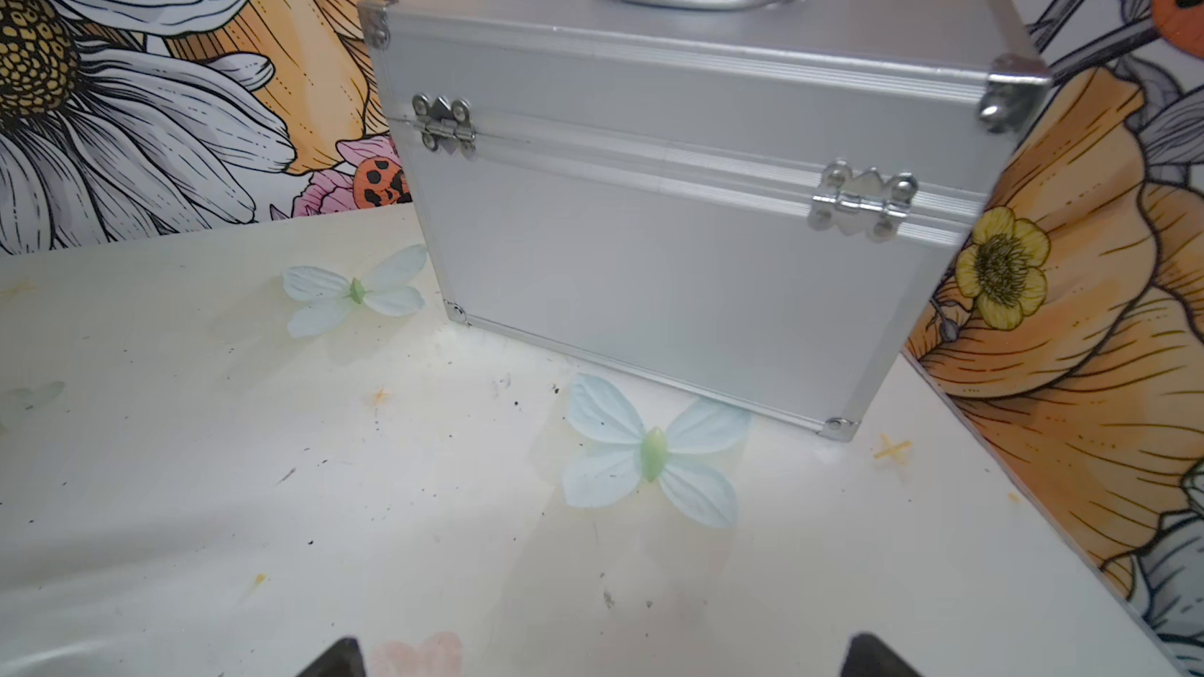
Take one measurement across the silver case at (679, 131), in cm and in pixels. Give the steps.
Actual size ~ 25.8 cm
Edge pixels: (363, 31), (974, 225)
Size in the image = sqrt((974 - 363)**2 + (225 - 31)**2) = 641 px
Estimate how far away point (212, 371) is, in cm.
29.8
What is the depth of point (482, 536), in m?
0.227
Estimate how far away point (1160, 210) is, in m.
0.208
